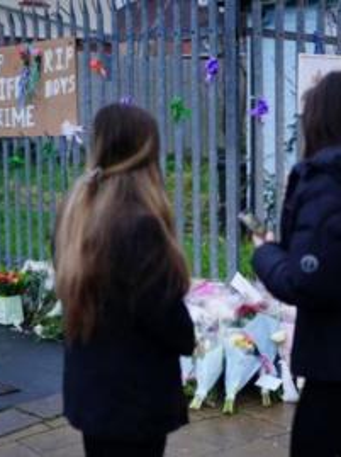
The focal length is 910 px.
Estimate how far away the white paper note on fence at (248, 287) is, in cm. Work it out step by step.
Edges: (234, 273), (262, 301)
True size ≈ 23.8 cm
Size in the image = √((262 − 234)² + (301 − 273)²) = 40 px
Distance = focal length × true size / size in the image = 910 × 23.8 / 40 = 541.5 cm
